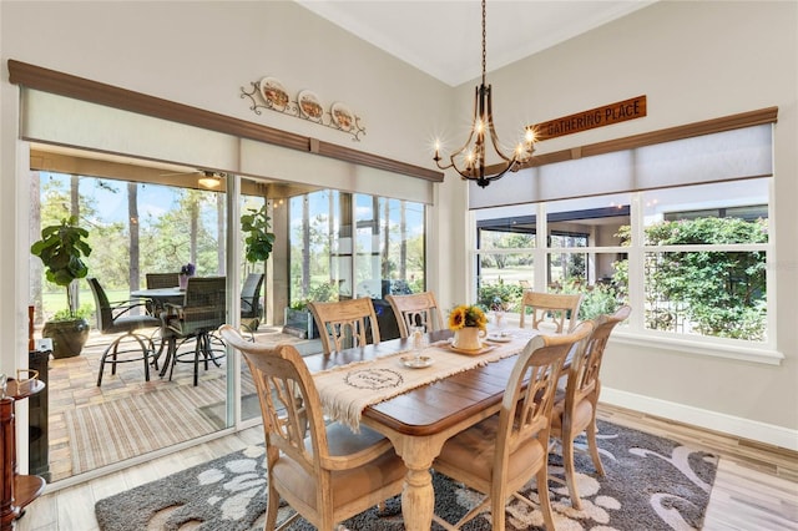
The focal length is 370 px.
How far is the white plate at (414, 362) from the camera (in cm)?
192.8
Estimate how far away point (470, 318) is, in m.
2.166
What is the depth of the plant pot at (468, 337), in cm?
221.9
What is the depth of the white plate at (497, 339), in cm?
252.8
